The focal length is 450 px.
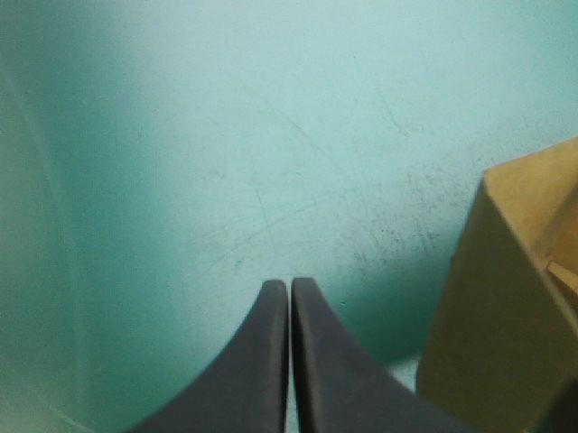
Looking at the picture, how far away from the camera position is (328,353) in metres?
0.080

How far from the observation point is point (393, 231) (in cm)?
40.5

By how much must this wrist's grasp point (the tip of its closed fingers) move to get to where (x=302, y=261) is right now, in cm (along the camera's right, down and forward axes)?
(1.3, 2.6, 26.0)

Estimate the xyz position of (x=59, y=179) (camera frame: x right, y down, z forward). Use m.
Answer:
(-0.188, -0.013, 0.375)

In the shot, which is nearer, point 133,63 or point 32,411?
point 32,411

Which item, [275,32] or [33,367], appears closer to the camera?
[33,367]

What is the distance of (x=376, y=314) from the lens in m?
0.373

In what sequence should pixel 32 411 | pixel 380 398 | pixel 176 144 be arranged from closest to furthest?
pixel 380 398
pixel 32 411
pixel 176 144

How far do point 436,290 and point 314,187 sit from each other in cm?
14.0

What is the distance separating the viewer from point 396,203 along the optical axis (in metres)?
0.417

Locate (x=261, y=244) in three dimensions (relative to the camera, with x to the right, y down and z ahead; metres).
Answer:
(-0.021, 0.043, 0.381)

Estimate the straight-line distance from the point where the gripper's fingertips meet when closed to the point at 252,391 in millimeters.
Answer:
52

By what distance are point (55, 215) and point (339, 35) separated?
0.334 meters

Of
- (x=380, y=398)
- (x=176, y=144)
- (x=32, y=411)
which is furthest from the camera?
(x=176, y=144)

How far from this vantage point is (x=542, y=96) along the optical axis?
1.644 ft

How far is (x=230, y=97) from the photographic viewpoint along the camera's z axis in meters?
0.434

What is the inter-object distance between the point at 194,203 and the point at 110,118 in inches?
4.37

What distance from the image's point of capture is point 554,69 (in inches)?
20.50

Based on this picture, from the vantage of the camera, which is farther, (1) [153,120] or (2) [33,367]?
(1) [153,120]

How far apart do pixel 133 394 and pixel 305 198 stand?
20.6cm

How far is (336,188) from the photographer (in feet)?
1.358

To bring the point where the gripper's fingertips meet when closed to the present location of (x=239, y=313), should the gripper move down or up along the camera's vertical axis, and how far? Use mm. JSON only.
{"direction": "down", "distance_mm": 64}

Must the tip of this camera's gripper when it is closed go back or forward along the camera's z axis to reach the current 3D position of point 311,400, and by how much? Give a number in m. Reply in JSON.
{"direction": "back", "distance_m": 0.052}

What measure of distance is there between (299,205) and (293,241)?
35mm

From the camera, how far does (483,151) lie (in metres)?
0.458

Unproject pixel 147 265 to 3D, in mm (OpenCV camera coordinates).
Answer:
(-110, 57, 359)

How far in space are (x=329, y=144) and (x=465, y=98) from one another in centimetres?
16.8
